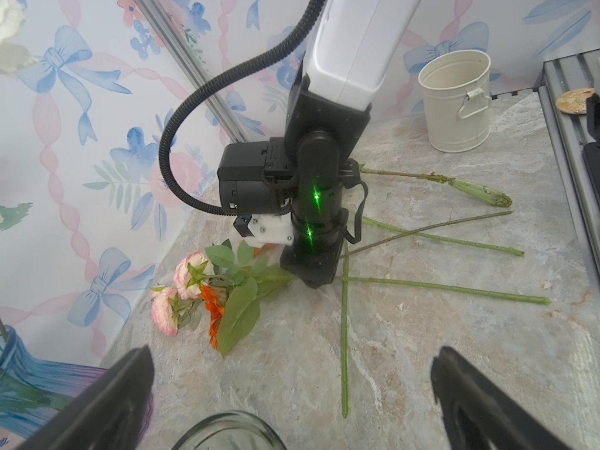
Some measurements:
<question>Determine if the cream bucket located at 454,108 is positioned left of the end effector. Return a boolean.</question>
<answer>false</answer>
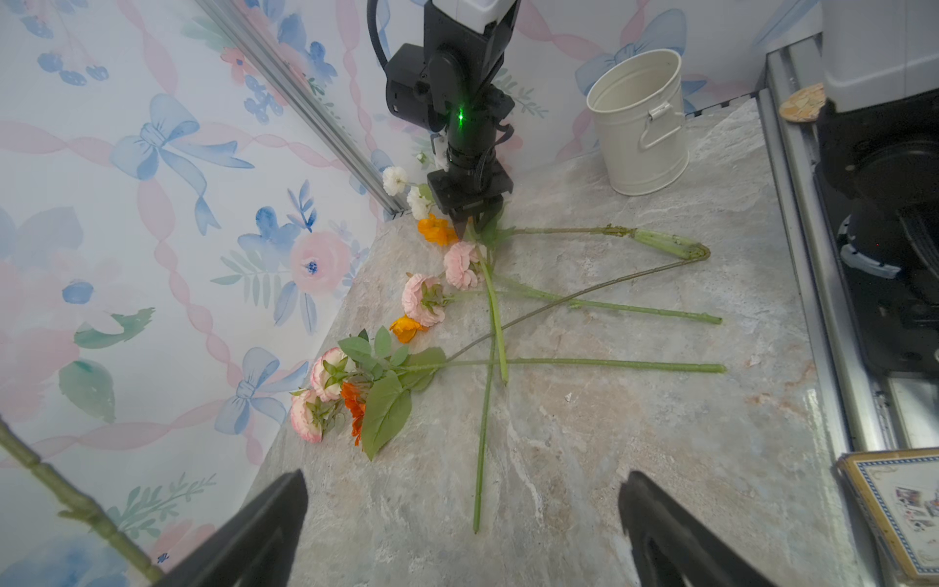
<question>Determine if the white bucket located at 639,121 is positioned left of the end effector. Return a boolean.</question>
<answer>false</answer>
